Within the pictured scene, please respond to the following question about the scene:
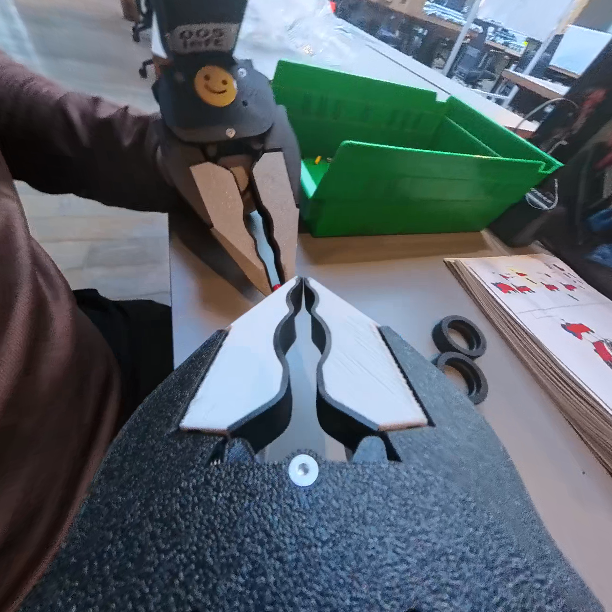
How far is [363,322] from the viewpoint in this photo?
0.328ft

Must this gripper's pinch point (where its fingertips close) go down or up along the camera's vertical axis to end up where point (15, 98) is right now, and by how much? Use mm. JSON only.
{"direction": "up", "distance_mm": 157}

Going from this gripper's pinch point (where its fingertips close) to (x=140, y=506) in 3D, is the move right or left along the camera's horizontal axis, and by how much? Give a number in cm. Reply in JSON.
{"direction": "left", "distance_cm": 2.9}

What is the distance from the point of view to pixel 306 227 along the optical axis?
29.1 centimetres

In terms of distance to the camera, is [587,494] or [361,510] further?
[587,494]

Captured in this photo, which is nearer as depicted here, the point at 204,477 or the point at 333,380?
the point at 204,477

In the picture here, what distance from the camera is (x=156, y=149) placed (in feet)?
0.726

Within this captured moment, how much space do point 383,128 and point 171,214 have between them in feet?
1.121

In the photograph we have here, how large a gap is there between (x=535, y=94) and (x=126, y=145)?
227.4cm

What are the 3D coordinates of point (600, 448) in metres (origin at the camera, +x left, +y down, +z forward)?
(-0.222, 0.107, 0.193)

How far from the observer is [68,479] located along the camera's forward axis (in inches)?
6.59

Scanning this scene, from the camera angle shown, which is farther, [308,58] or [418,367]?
[308,58]

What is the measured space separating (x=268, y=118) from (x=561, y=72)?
14.570ft

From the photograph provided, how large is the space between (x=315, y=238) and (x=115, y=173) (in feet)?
0.653

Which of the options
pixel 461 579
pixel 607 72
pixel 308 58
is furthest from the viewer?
pixel 308 58

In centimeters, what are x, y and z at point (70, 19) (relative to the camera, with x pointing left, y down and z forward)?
(248.6, -302.2, 271.2)

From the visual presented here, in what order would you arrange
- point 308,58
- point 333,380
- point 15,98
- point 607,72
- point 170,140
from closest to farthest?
point 333,380 → point 170,140 → point 15,98 → point 607,72 → point 308,58

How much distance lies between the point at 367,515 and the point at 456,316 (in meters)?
0.231

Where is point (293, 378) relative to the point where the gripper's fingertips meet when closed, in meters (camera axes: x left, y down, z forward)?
(0.008, 0.066, 0.031)

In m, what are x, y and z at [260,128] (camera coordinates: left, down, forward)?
(0.031, -0.121, 0.175)

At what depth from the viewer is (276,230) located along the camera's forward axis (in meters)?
0.183

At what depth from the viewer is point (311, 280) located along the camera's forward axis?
0.131m

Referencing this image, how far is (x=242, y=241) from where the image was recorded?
0.176 metres

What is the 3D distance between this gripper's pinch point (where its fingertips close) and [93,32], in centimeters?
433.6

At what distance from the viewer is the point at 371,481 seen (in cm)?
5.0

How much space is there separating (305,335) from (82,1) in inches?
216.22

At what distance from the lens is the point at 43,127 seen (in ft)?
0.727
